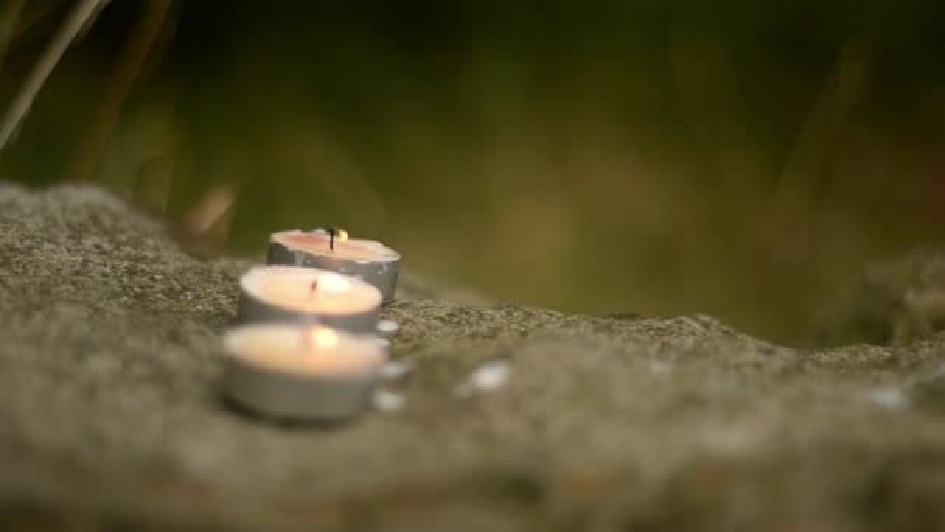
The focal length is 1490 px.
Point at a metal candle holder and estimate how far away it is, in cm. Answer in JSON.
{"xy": [296, 386], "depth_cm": 34.2}
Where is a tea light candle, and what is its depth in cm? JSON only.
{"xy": [300, 371], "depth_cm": 34.4}
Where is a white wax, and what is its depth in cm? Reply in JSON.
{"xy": [305, 350], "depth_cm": 36.2}
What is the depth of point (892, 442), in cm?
33.3
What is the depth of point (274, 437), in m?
0.340
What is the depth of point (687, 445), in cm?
32.9
